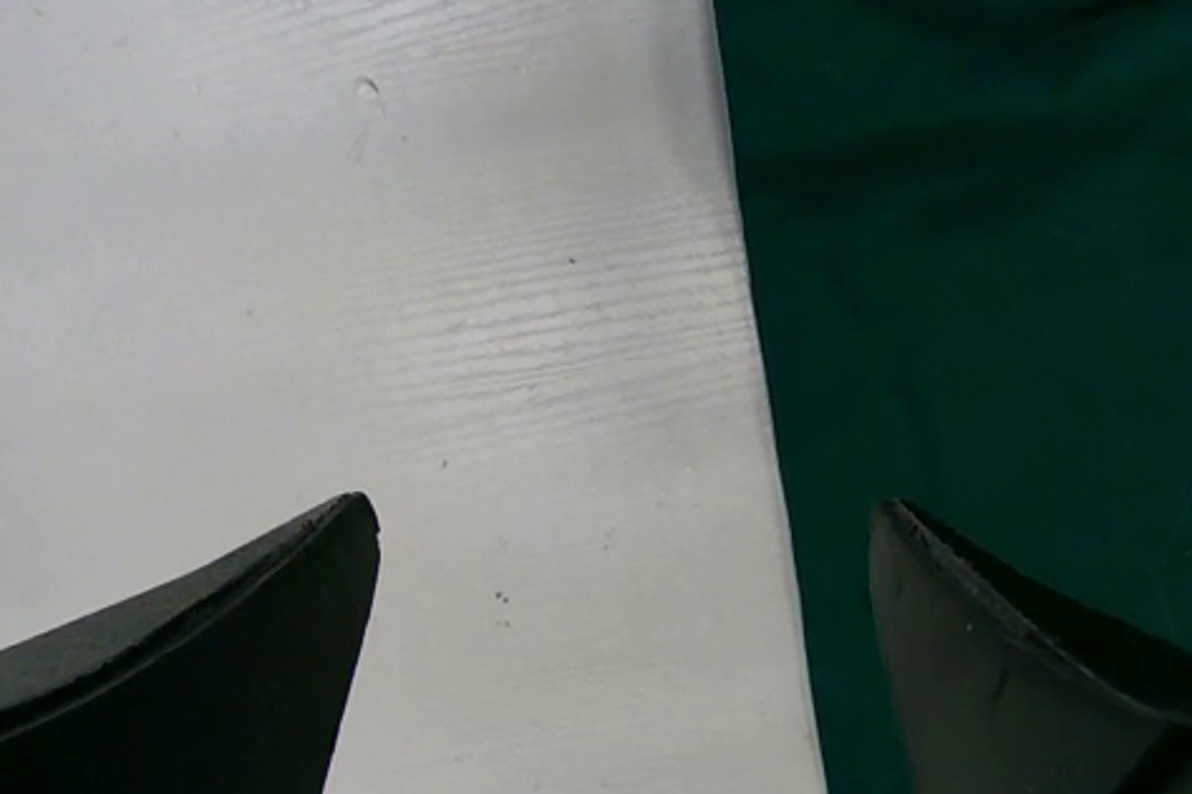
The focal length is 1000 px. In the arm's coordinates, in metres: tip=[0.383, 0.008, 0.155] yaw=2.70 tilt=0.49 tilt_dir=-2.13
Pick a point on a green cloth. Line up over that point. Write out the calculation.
Green cloth: pixel (1102, 172)
Going straight down, the gripper lands at: (616, 270)
Gap right in the image ≈ 0.131 m
Gap up in the image ≈ 0.029 m
Image right, in the arm's axes = (cos(yaw), sin(yaw)) = (cos(2.70), sin(2.70)) = (-0.904, 0.427)
Image up, in the arm's axes = (-sin(yaw), cos(yaw)) = (-0.427, -0.904)
Move = gap right × image right + gap up × image up = 0.131 × (-0.904, 0.427) + 0.029 × (-0.427, -0.904) = (-0.131, 0.030) m
New position = tip + move = (0.383, 0.008) + (-0.131, 0.030) = (0.252, 0.038) m
Distance to move = √((-0.131)² + 0.030²) = 0.134 m
Lined up to begin with (within 0.02 m)? 0.134 ≥ 0.02, so no
